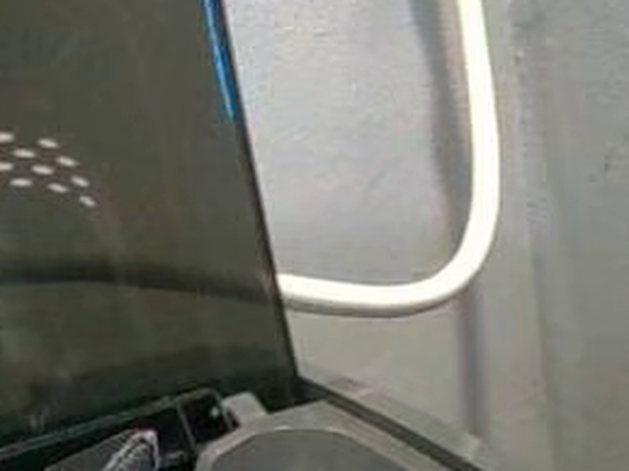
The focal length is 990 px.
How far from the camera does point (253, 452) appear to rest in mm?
461

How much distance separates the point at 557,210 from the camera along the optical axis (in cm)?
82.3

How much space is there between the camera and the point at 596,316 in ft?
2.649

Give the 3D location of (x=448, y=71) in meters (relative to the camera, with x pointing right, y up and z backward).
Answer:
(0.104, 0.128, -0.789)

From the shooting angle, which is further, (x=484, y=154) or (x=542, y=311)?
(x=542, y=311)

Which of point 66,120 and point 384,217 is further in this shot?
point 384,217

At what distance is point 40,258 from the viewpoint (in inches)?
18.07

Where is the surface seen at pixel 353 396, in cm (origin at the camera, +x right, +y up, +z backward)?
(1.8, -7.8, -47.1)

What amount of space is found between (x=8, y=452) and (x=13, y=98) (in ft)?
0.531

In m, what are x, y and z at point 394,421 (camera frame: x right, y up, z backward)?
(0.035, -0.084, -0.440)

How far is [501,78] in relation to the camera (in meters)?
0.819

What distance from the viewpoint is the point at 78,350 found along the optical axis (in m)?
0.468

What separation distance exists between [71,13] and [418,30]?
1.227 ft

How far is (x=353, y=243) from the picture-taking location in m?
0.756

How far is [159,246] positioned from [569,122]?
433 millimetres

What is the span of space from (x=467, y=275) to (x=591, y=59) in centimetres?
26.8

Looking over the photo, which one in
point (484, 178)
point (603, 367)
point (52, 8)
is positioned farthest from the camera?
point (603, 367)

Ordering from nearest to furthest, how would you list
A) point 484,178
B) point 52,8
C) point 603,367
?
1. point 52,8
2. point 484,178
3. point 603,367

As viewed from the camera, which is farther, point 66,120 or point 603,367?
point 603,367

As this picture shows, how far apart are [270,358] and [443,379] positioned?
1.121 ft

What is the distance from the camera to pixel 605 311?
79.9 cm

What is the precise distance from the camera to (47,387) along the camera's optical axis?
1.518 ft

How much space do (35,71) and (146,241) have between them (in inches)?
3.64
